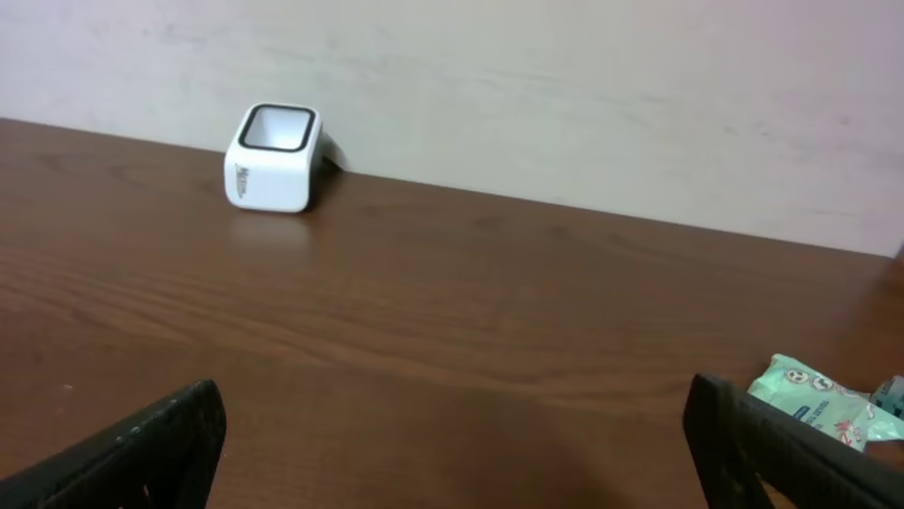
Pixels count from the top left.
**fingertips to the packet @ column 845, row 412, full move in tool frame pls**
Move the gripper 269 millimetres to the right, 156 millimetres down and 166 millimetres forward.

